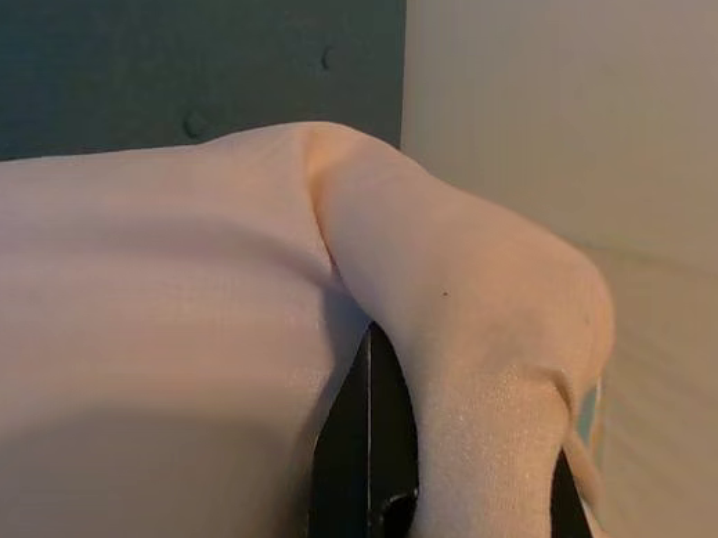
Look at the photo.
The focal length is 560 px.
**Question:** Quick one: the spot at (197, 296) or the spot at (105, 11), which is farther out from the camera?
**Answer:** the spot at (105, 11)

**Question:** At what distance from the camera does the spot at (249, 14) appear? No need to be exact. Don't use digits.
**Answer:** fifty-three centimetres

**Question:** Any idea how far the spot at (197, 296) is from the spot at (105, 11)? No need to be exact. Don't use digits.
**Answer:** thirty-eight centimetres

